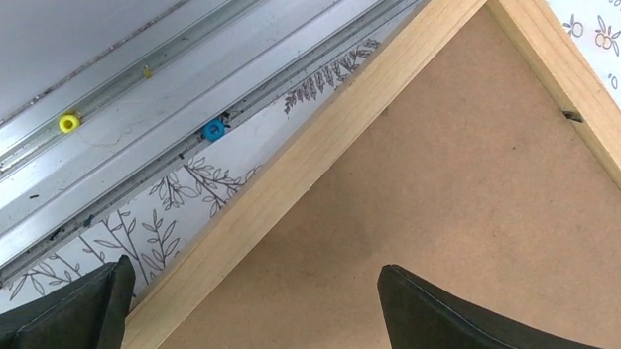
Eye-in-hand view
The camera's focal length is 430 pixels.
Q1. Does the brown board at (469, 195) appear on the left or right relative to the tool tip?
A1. Looks like right.

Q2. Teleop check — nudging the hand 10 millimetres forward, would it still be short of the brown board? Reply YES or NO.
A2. YES

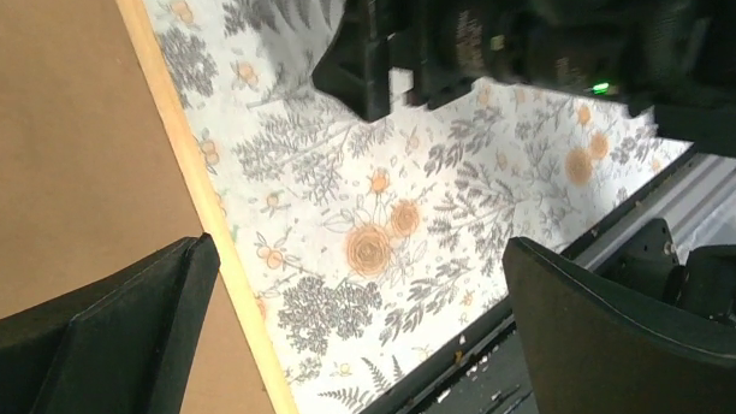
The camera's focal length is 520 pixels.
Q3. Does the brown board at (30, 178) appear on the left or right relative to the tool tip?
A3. Looks like left.

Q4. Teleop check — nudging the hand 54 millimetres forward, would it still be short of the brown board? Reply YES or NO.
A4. YES

